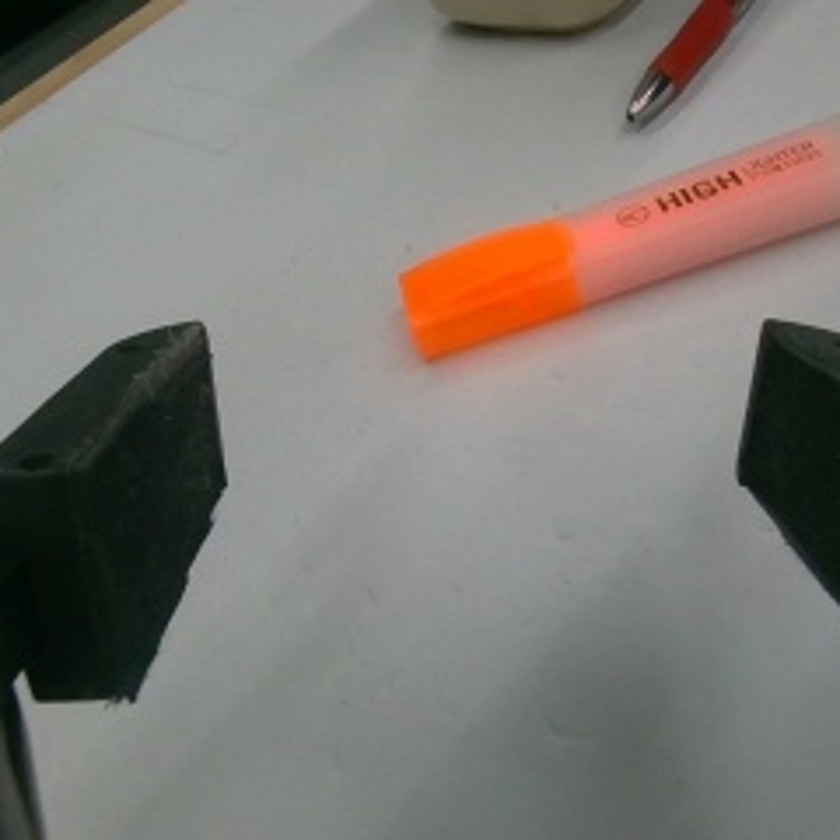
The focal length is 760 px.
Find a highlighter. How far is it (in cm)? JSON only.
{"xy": [663, 229], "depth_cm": 17.0}
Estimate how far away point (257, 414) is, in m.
0.189
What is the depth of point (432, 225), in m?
0.216
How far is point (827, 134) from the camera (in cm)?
17.1
